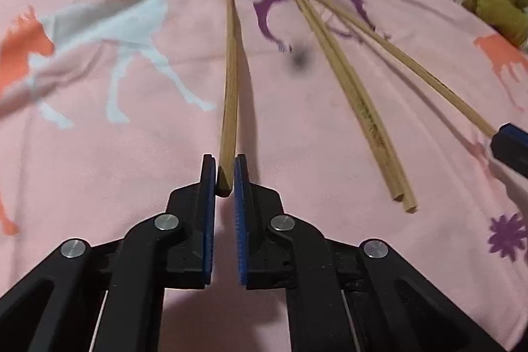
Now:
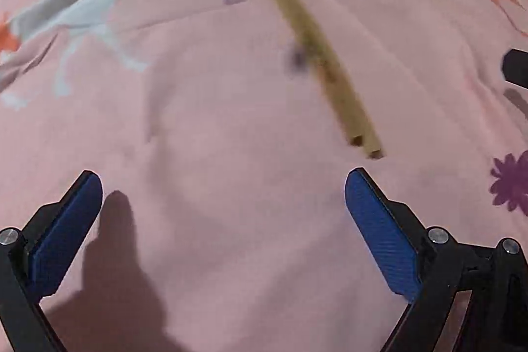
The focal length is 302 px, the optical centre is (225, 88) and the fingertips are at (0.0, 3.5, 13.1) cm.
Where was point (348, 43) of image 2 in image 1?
[386, 108]
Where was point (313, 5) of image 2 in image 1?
[357, 67]
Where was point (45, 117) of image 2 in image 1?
[98, 145]
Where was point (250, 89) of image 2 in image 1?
[310, 143]
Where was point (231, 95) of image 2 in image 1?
[294, 147]
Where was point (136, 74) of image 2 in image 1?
[199, 113]
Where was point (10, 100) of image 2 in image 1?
[50, 116]
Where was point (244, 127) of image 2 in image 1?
[308, 179]
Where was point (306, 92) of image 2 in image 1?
[358, 152]
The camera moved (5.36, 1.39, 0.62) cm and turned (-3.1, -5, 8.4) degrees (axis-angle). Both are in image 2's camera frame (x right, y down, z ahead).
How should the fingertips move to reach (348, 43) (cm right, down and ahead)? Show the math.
Match in image 1: (386, 108)
Lens distortion: too large to triangulate
Depth ≈ 17.0 cm
Right of the camera ≈ 7.4 cm
Down from the camera ≈ -2.7 cm
From the fingertips = (right, down, depth) − fingertips = (7.4, -2.7, 17.0) − (0.0, 3.5, 13.1) = (7.4, -6.2, 3.9) cm
Between the fingers? no
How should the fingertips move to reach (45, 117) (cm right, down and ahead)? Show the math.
Match in image 1: (98, 145)
Lens distortion: too large to triangulate
Depth ≈ 15.1 cm
Right of the camera ≈ -10.3 cm
Down from the camera ≈ 1.7 cm
From the fingertips = (right, down, depth) − fingertips = (-10.3, 1.7, 15.1) − (0.0, 3.5, 13.1) = (-10.3, -1.8, 2.0) cm
Between the fingers? no
